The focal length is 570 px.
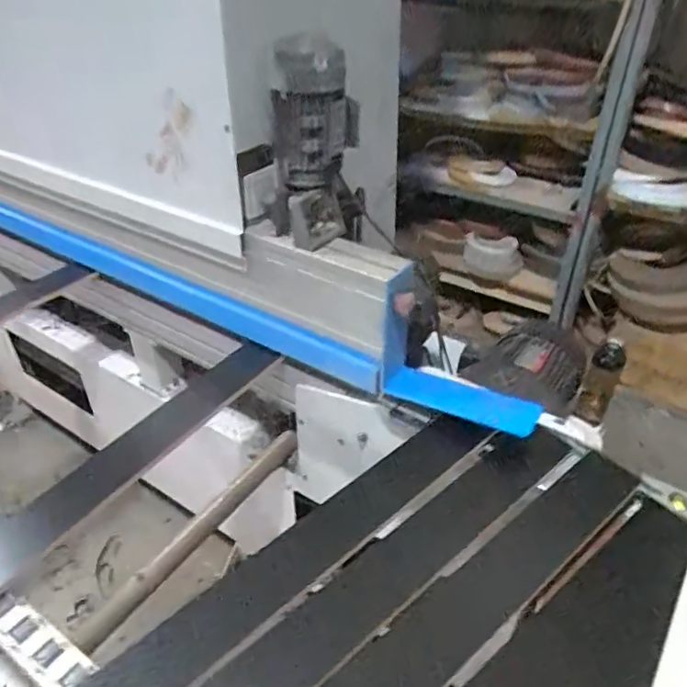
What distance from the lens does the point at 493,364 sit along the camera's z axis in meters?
1.23

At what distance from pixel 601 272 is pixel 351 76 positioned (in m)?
1.57

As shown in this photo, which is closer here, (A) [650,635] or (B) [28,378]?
(A) [650,635]

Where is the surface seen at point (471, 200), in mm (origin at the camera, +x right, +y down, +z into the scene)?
(534, -596, 2392)

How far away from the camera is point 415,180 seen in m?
2.42

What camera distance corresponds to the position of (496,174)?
2305 millimetres

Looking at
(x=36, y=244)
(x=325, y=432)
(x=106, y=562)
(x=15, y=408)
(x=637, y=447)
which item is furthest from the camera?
(x=15, y=408)

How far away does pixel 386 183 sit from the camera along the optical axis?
1.37m

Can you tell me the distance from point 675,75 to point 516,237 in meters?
0.76

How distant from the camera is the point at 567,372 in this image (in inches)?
47.45

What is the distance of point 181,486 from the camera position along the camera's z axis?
5.845ft

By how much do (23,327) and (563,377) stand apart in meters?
1.50

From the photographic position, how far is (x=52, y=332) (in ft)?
5.48

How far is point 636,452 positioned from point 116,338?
1.68m

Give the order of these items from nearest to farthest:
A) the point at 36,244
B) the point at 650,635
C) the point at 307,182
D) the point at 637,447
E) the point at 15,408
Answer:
the point at 650,635, the point at 307,182, the point at 36,244, the point at 637,447, the point at 15,408

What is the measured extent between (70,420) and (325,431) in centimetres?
121.6

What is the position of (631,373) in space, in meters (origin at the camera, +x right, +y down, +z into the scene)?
(1.107, 0.115, 2.206)

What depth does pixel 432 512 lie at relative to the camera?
80.5 cm

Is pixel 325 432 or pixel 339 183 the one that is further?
pixel 325 432

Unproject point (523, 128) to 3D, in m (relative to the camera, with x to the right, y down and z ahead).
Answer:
(0.668, -0.797, 2.122)

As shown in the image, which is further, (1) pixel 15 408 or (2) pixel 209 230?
(1) pixel 15 408

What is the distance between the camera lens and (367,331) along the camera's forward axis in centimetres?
96.4

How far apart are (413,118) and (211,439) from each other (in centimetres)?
153.0
